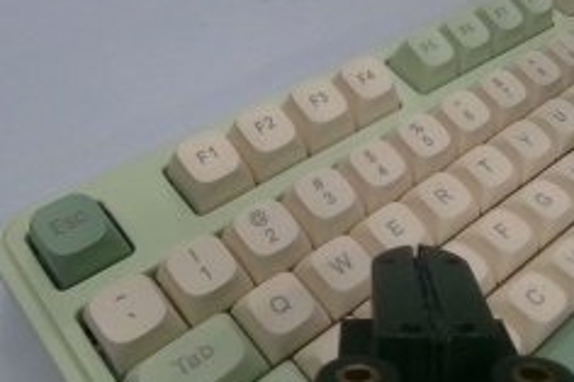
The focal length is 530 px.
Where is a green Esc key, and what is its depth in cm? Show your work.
Position in the image: (79, 242)
Edge pixels: (57, 201), (95, 271)
Size in pixels = sqrt((95 - 57)^2 + (271 - 201)^2) = 80 px
Physical size: about 1.9 cm
Depth = focal length * physical size / size in pixels = 530 * 1.9 / 80 = 12.6 cm
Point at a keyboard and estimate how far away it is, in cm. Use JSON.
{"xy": [480, 144], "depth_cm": 16.8}
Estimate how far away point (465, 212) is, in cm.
15.0
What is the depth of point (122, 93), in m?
0.207
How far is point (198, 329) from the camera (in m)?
0.121
